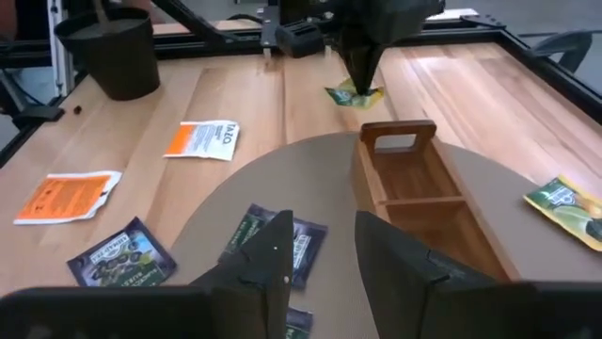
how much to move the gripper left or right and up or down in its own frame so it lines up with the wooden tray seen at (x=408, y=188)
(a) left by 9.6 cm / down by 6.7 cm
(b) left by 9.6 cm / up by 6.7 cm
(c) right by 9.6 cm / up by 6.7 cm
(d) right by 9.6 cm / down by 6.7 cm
d

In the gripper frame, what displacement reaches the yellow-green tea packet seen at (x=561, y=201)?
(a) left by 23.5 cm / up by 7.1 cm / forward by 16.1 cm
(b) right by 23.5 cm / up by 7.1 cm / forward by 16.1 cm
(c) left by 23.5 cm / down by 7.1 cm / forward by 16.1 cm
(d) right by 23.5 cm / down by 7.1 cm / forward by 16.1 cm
d

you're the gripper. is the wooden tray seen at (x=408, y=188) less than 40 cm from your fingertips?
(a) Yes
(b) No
a

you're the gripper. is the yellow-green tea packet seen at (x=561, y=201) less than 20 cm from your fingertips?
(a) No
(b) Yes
a

